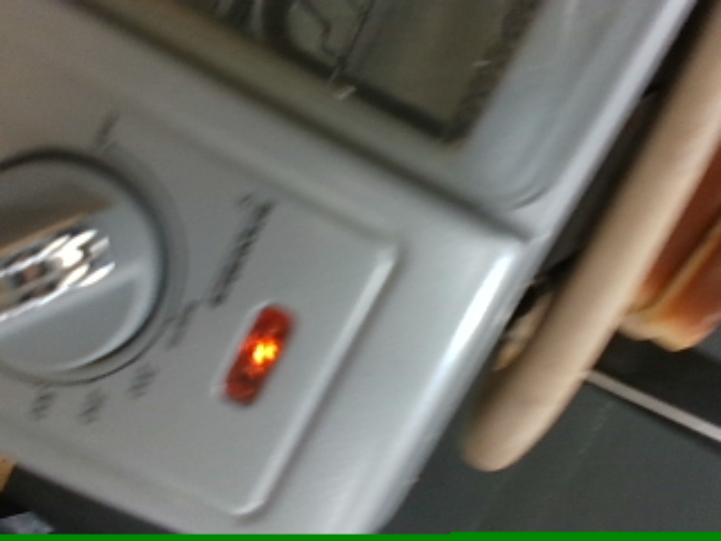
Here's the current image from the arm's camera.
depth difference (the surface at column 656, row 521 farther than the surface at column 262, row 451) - 31 cm.
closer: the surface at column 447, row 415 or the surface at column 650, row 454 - The surface at column 447, row 415.
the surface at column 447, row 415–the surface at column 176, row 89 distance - 8 cm.
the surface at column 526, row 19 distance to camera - 12 cm.
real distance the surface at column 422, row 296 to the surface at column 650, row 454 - 37 cm.
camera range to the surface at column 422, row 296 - 13 cm.
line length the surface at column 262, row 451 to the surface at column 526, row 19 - 9 cm.
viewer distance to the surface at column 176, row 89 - 12 cm.
